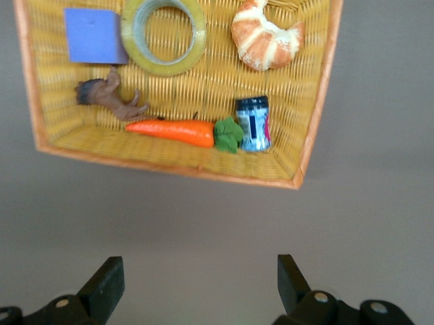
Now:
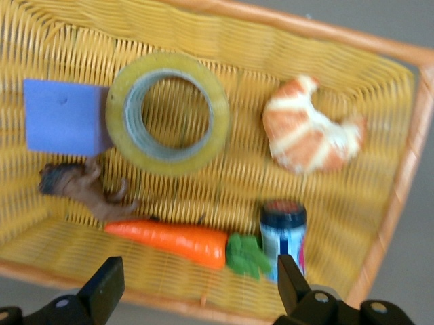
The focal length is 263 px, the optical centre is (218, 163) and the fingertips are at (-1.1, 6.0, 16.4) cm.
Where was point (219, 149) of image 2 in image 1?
[201, 53]
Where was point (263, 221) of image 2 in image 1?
[237, 106]
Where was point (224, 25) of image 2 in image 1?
out of view
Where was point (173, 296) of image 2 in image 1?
[179, 165]
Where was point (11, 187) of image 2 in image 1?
[57, 97]
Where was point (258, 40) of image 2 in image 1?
out of view
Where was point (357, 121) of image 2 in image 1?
[297, 25]
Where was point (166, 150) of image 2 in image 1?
[165, 62]
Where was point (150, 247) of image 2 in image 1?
[159, 139]
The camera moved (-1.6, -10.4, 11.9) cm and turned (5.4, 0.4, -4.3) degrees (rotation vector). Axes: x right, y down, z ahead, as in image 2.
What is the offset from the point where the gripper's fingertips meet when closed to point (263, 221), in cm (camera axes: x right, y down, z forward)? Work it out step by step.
Same point in image 1: (237, 106)
Lens distortion: small
Corrected for the turn = (237, 106) rotated by (-5.4, -0.4, 4.3) degrees = (238, 133)
Shift in y = 133 - 221 = -88 px
Pixels from centre = 133 - 163 = -30 px
Depth = (focal length * move down - pixels from centre * move ahead) / shift = (263 * (-10.4) - (-30) * 11.9) / (-88) = (-2735.2 - (-357)) / (-88) = -2378.2 / (-88) = 27.0 cm
Right of the camera = (x - centre x) * depth / focal length = (263 - 218) * 27.0 / 263 = 4.6 cm
Down from the camera = (y - centre y) * depth / focal length = (221 - 163) * 27.0 / 263 = 6.0 cm
Offset = (right, down, depth) - fingertips = (4.6, 6.0, 27.0) - (-1.1, 6.0, 16.4) = (5.7, 0.0, 10.6) cm
Between the fingers? no
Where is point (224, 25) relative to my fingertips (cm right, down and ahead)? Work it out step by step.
Same point in image 1: out of view, so can't triangulate
Depth by eye: about 21.3 cm
Right of the camera = (x - centre x) * depth / focal length = (224 - 218) * 21.3 / 263 = 0.5 cm
Down from the camera = (y - centre y) * depth / focal length = (25 - 163) * 21.3 / 263 = -11.2 cm
Offset = (right, down, depth) - fingertips = (0.5, -11.2, 21.3) - (-1.1, 6.0, 16.4) = (1.6, -17.2, 4.9) cm
Between the fingers? no
